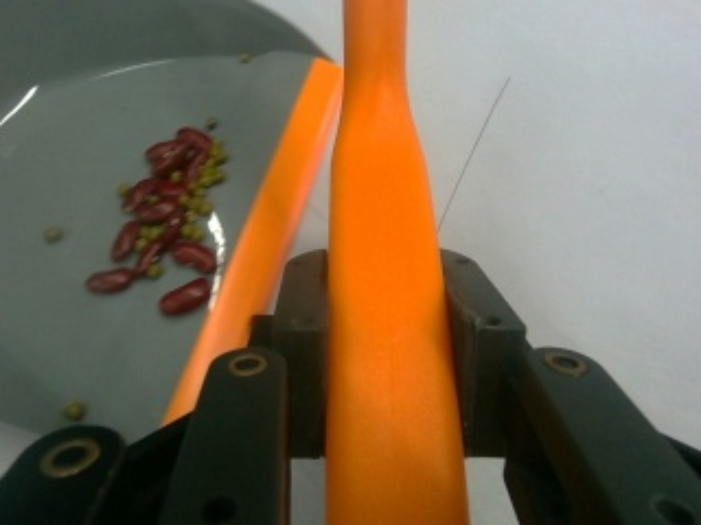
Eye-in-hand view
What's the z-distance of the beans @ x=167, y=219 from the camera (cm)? In camera coordinates, the beans @ x=167, y=219 has a depth of 16.9cm.
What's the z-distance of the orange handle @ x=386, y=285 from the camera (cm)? In camera coordinates, the orange handle @ x=386, y=285 has a depth of 8.8cm.
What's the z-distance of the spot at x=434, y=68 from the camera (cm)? In camera coordinates, the spot at x=434, y=68 has a depth of 21.7cm.
